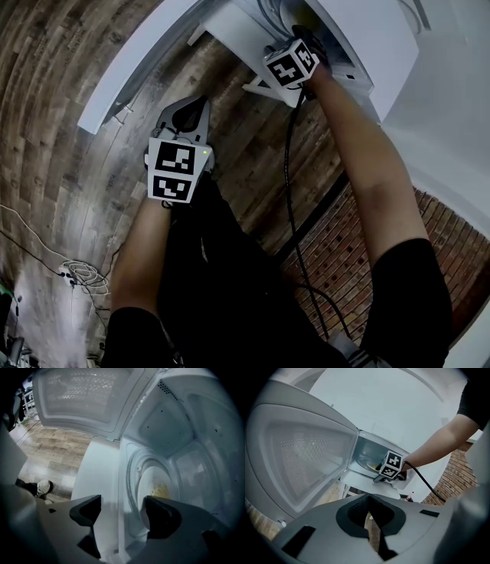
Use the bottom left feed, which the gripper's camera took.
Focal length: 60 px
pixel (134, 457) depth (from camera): 14.2 cm
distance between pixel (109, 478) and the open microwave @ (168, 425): 23.3 cm
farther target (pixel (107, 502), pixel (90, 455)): Pixel (90, 455)
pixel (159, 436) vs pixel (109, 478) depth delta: 2.4 cm
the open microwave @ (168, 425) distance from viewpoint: 12.8 cm
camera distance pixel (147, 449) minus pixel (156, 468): 5.5 cm
